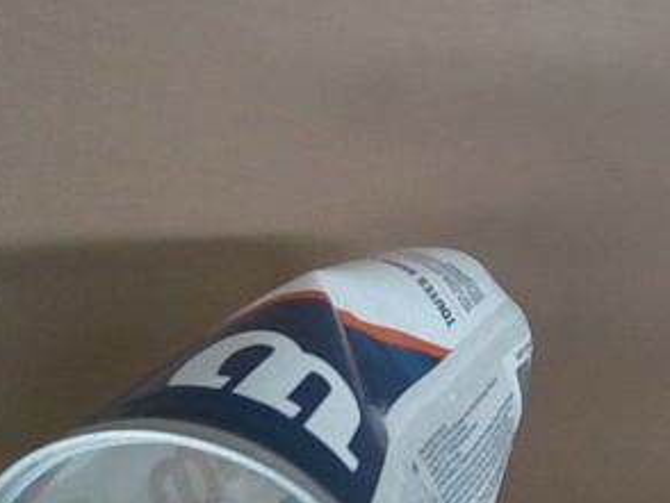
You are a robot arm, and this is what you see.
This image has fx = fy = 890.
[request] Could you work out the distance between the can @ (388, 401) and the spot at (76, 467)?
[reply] 6.2 cm
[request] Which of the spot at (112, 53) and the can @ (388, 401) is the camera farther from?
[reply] The spot at (112, 53)
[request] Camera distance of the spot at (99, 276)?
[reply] 35.2 cm
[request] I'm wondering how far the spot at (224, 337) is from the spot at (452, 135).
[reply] 22.6 cm
